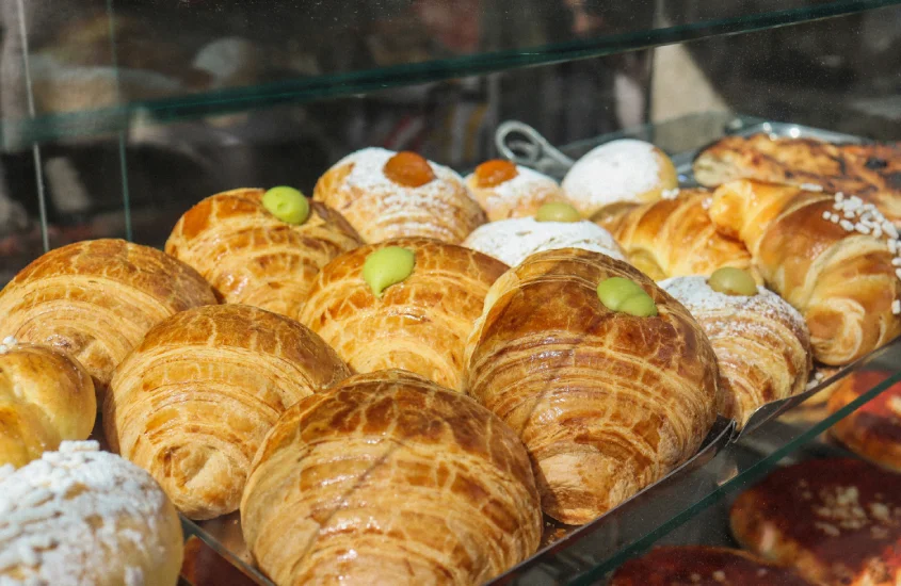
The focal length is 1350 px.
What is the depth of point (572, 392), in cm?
53.6
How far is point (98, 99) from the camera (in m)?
0.480
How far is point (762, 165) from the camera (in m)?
0.901
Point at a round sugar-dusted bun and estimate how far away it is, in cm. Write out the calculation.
Position in the image: (400, 197)
Edge pixels: (319, 180), (483, 214)
Span in pixels = √((483 - 319)² + (214 - 180)²) = 167 px
True span ≈ 9.3 cm
Depth = focal length · true span / span in pixels = 1350 · 9.3 / 167 = 75.2 cm
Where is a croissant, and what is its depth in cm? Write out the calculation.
Position in the image: (592, 380)
Edge pixels: (511, 270), (660, 476)
Span in pixels = √((660 - 511)² + (476 - 270)²) = 254 px
True span ≈ 10.2 cm
Depth = focal length · true span / span in pixels = 1350 · 10.2 / 254 = 54.2 cm
